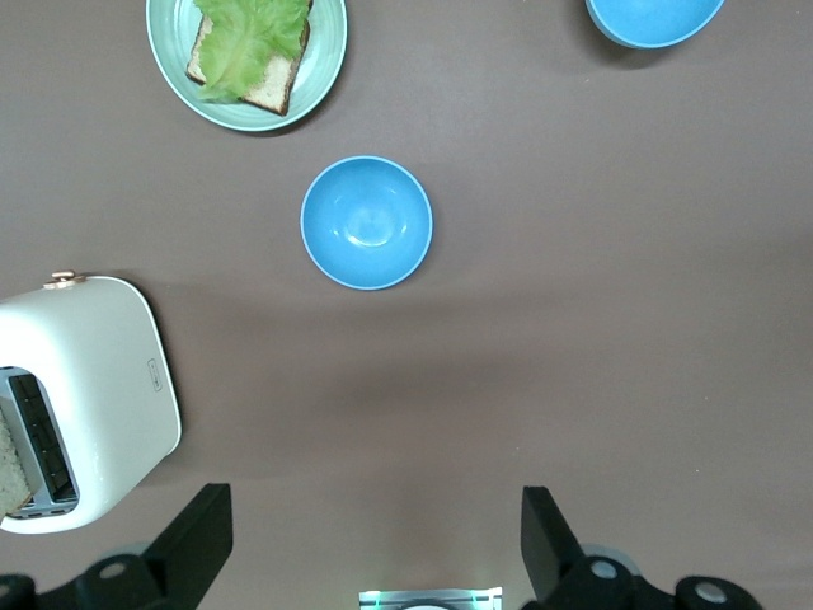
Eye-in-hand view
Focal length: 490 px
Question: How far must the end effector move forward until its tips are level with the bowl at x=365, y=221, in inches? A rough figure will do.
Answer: 15

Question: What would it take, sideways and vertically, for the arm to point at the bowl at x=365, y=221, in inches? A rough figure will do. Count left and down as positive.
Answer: (2, -5)

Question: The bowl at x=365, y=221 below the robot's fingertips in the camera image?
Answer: no

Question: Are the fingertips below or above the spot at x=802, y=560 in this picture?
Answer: above

